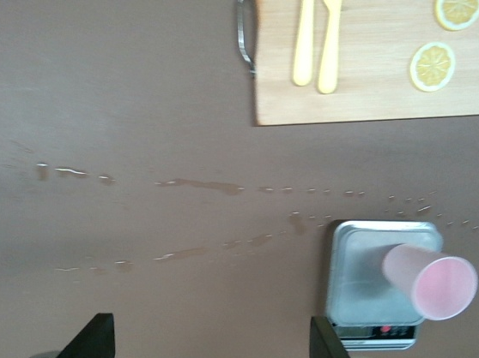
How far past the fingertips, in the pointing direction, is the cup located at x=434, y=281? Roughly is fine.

20 centimetres.

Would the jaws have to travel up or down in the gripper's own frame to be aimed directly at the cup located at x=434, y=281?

Down.

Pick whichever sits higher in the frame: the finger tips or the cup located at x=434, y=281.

The cup located at x=434, y=281.

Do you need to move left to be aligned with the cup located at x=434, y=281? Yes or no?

No.

